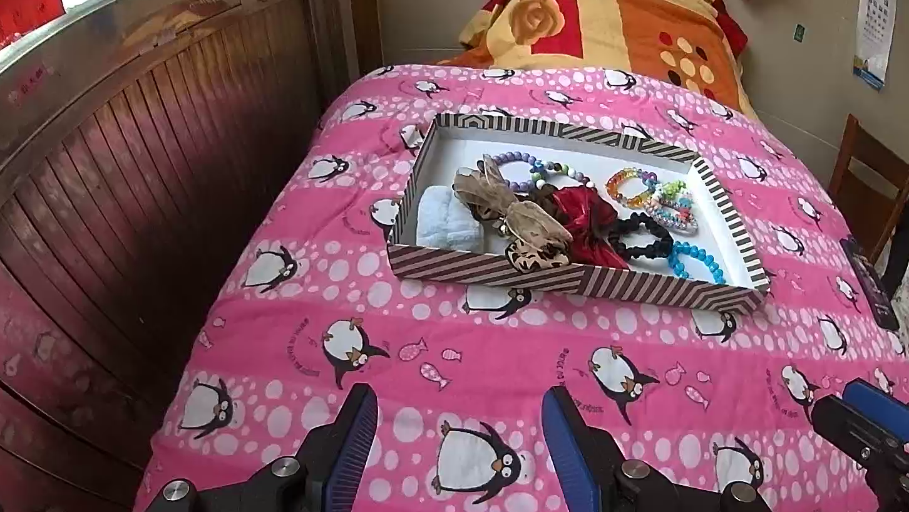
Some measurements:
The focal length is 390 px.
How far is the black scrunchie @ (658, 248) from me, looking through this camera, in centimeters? I'd say 29.9 centimeters.
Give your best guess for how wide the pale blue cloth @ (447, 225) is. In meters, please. Around 0.044 meters across.
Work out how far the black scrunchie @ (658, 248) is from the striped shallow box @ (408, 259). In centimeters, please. 21.1 centimeters or so.
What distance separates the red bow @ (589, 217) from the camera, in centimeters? 31.1 centimeters from the camera.
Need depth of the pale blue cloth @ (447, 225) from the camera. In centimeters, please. Estimated at 27.6 centimeters.
